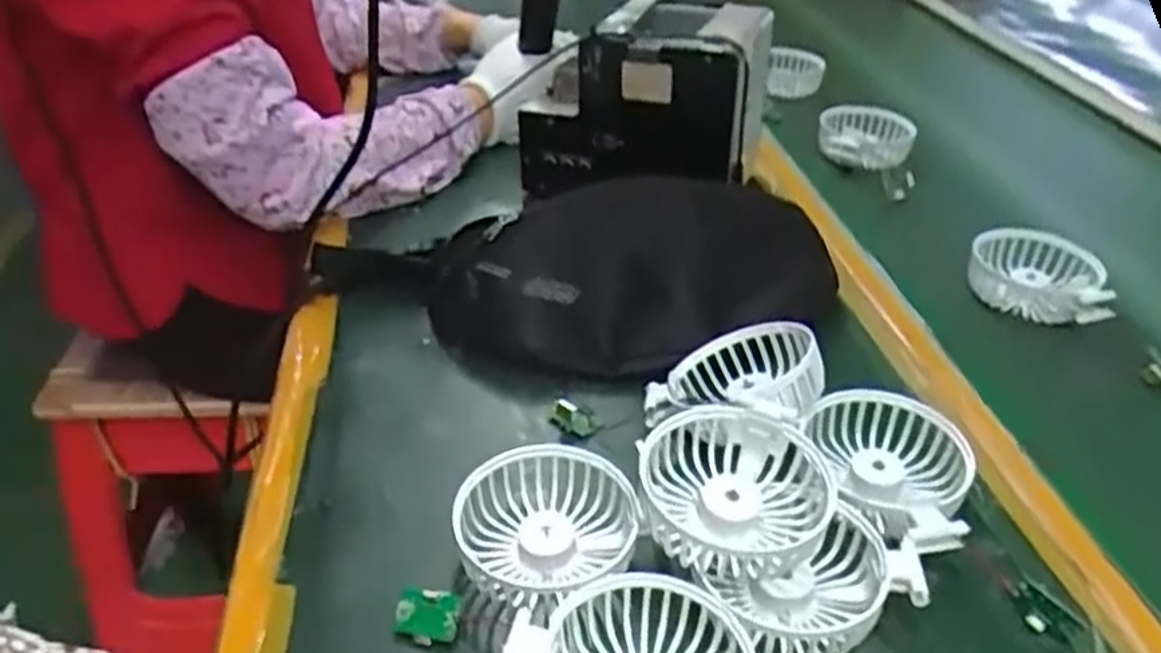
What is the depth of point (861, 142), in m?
0.81
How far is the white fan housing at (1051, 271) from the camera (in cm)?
63.4
